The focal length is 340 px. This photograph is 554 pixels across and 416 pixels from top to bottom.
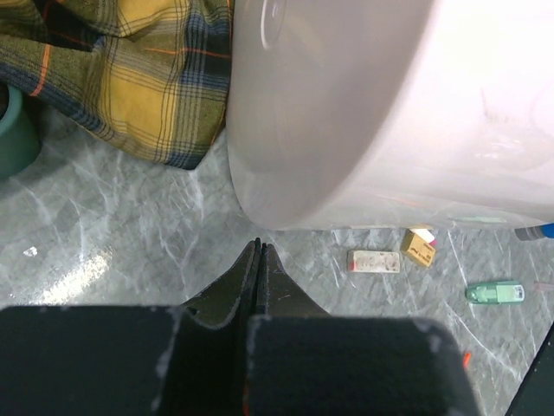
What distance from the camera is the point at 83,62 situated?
19.0cm

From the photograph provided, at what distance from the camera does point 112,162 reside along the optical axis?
0.842ft

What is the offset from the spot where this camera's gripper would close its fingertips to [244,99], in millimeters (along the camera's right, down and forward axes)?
(-14, -89, 69)

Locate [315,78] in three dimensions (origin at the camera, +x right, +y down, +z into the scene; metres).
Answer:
(0.015, -0.050, 0.128)

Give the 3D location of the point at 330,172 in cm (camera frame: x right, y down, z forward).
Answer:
(1.9, -1.3, 12.1)

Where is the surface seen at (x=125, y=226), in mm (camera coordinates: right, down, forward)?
(-113, 12, 254)

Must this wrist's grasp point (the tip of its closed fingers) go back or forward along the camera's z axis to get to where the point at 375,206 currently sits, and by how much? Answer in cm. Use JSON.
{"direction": "back", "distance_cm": 1.8}

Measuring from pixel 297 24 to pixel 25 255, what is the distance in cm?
22.6

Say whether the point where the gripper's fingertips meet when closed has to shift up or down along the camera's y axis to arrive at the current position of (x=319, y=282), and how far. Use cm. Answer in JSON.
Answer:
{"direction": "down", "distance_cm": 4.8}

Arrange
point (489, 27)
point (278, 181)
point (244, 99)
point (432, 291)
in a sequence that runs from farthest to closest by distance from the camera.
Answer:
point (432, 291)
point (244, 99)
point (278, 181)
point (489, 27)

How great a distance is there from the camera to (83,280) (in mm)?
238

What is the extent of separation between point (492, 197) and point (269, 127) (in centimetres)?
10.5

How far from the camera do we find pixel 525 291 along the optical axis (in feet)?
1.368

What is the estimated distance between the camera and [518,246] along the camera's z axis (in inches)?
16.65

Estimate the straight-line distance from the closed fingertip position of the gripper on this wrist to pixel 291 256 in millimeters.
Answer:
156

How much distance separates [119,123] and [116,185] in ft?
0.192

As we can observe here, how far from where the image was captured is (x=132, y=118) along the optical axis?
8.89 inches

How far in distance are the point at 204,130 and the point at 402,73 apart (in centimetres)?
19.3

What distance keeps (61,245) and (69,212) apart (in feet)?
0.078

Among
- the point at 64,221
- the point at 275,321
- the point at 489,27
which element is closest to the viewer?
the point at 275,321

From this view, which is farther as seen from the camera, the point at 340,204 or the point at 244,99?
the point at 244,99

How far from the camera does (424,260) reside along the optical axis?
13.62 inches

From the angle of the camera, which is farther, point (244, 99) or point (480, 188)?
point (244, 99)

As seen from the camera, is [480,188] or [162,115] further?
[162,115]

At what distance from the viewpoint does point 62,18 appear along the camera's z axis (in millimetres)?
197

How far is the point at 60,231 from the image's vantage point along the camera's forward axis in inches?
9.33
